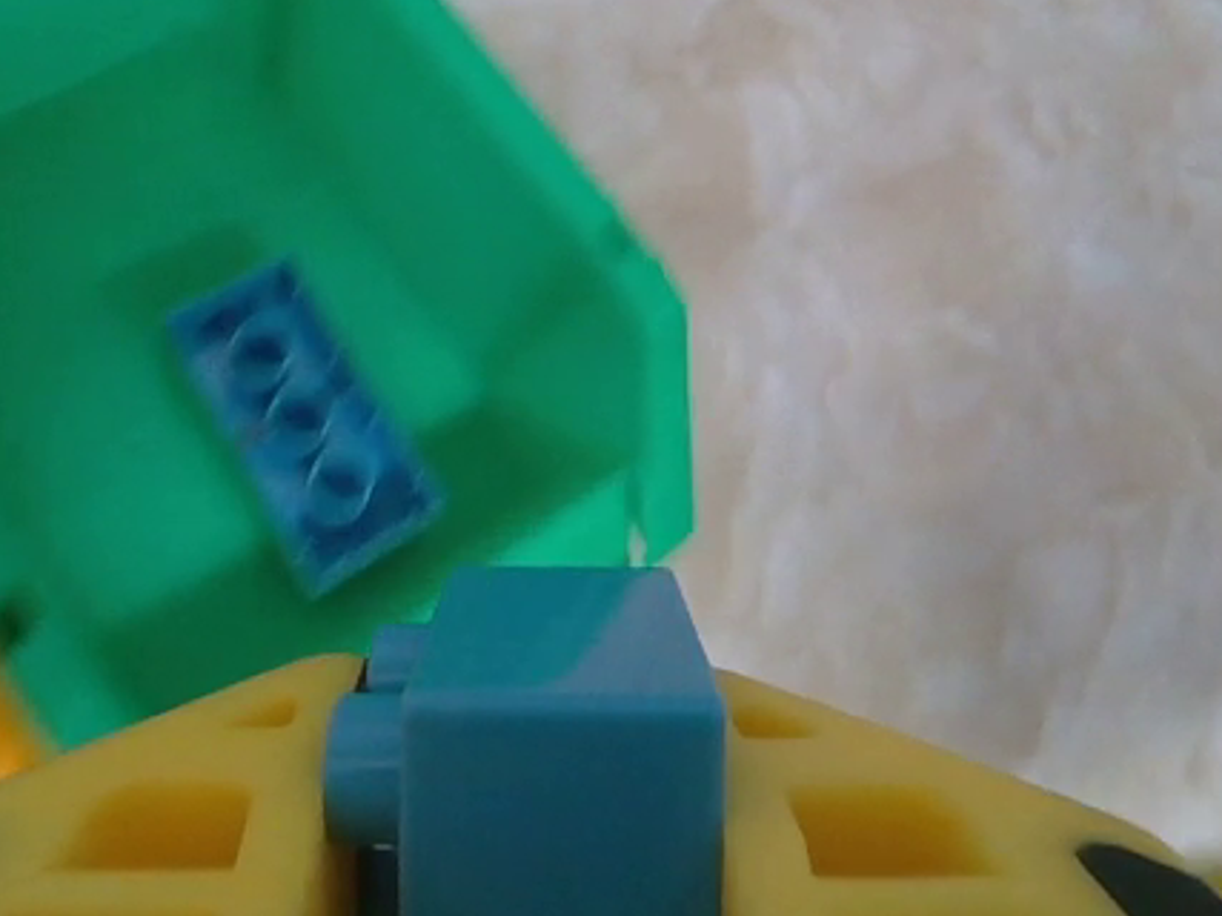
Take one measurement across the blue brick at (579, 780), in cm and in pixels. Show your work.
Actual size ≈ 2.4 cm
Opposite edges: (327, 780), (722, 780)
Size in the image = 722 − 327 = 395 px
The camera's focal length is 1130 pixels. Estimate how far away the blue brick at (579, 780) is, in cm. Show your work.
Distance from the camera = focal length × actual size ÷ size in the image = 1130 × 2.4 ÷ 395 = 6.9 cm
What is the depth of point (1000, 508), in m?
0.29
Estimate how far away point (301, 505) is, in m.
0.23
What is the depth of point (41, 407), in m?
0.24
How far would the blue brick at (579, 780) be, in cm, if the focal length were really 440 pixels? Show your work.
Distance from the camera = focal length × actual size ÷ size in the image = 440 × 2.4 ÷ 395 = 2.7 cm
